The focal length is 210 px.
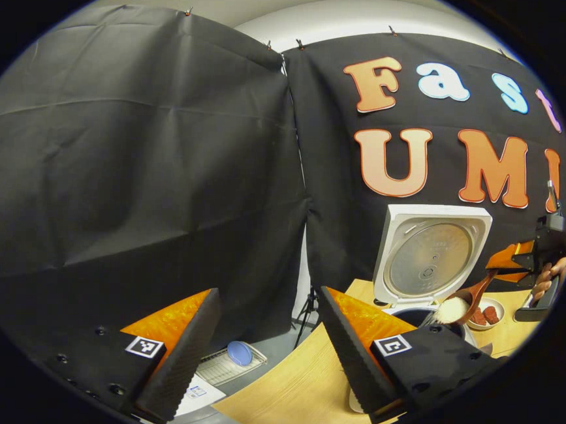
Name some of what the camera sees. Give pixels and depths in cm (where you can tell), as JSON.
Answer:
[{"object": "white rice cooker", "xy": [431, 257], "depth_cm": 32.6}, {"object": "tray", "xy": [240, 353], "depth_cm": 81.4}, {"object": "tripod", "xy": [309, 309], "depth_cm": 120.3}, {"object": "wooden table", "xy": [292, 394]}, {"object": "wooden spoon", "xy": [476, 295]}]

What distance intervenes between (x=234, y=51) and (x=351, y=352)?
99.2 cm

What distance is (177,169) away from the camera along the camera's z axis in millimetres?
458

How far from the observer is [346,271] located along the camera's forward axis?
1.031 meters

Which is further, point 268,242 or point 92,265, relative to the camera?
point 268,242

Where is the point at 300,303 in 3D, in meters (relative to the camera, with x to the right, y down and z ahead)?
(0.125, 0.680, 1.243)

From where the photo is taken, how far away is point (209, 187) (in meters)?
0.553

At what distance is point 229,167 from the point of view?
0.613 metres

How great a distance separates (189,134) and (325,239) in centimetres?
83.5

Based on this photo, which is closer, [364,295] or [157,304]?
[157,304]

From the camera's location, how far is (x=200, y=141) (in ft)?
1.680

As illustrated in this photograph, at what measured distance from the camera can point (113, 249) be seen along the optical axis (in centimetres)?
32.4

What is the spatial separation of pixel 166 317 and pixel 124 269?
0.384m

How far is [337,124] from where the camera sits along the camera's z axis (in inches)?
34.67

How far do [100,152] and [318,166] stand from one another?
88.8 centimetres

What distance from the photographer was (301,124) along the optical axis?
3.148 feet

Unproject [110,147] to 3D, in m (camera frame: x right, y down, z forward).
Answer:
(-0.355, -0.151, 0.301)

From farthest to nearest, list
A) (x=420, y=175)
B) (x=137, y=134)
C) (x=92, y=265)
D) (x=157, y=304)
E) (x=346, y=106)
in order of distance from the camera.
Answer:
(x=346, y=106) → (x=420, y=175) → (x=157, y=304) → (x=137, y=134) → (x=92, y=265)
